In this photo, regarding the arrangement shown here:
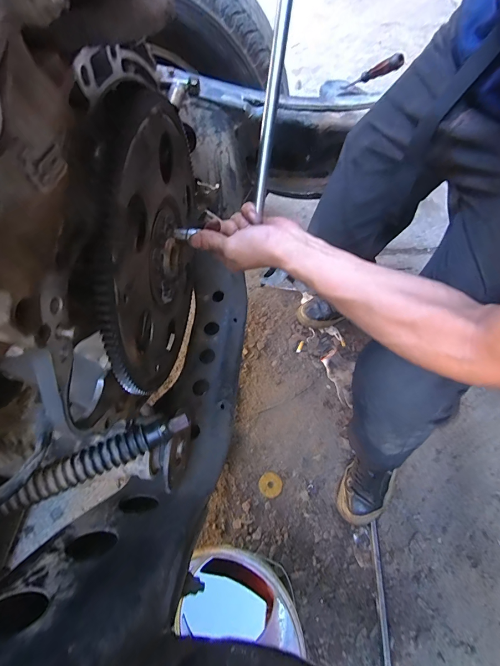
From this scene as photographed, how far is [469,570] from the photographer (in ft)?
2.328

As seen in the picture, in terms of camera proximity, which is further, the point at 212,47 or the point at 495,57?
the point at 212,47

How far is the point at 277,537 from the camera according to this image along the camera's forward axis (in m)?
0.756

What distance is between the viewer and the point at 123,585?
293 mm

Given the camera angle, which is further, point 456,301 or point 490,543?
point 490,543

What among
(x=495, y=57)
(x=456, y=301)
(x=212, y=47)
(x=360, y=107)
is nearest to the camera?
(x=456, y=301)

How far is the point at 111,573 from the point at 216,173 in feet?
2.052

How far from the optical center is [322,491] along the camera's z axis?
80.1 centimetres

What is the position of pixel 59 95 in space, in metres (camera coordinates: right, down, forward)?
(-0.116, -0.145, 0.193)

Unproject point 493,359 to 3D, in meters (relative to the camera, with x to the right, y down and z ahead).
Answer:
(0.197, 0.022, 0.257)

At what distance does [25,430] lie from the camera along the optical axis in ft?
1.344

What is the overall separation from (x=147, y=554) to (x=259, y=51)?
1009mm

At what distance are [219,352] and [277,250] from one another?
30.7 cm

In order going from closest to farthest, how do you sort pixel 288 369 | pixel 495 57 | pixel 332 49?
pixel 495 57 → pixel 288 369 → pixel 332 49

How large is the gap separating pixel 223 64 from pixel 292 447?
3.151 feet

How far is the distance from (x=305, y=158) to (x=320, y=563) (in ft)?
3.074

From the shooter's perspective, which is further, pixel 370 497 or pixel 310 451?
pixel 310 451

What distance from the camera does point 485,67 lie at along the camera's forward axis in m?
0.357

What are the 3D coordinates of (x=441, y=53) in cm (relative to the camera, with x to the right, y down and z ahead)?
(25.4, -37.1, 42.0)

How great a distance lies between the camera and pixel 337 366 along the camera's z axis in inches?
37.71

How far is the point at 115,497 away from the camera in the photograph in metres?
0.455

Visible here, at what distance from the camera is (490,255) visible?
34.5cm

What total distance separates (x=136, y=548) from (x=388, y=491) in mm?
632
